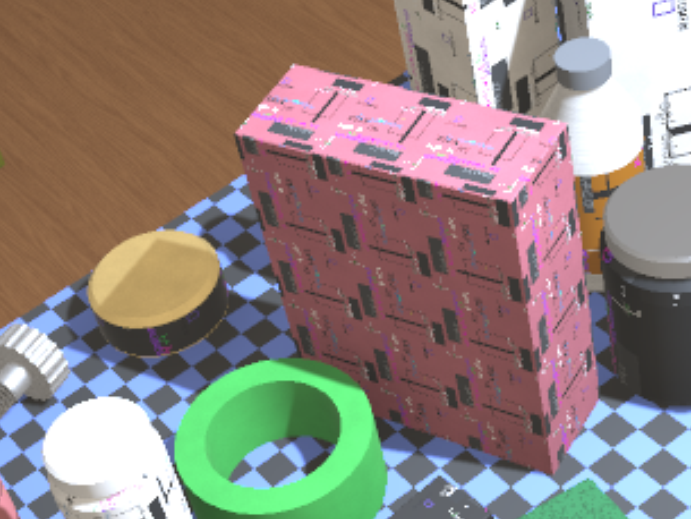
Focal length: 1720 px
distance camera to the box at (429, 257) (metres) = 0.86
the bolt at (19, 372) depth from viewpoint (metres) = 1.03
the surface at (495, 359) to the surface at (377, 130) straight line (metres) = 0.14
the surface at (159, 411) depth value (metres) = 1.03
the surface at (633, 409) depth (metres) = 0.97
